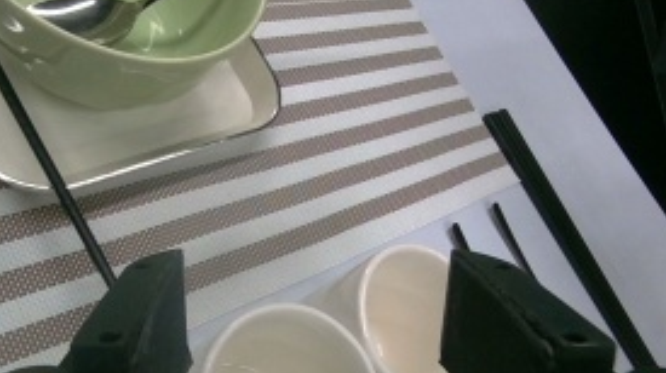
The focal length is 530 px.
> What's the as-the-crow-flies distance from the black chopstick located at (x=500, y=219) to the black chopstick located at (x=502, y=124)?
82 millimeters
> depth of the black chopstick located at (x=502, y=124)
378 millimeters
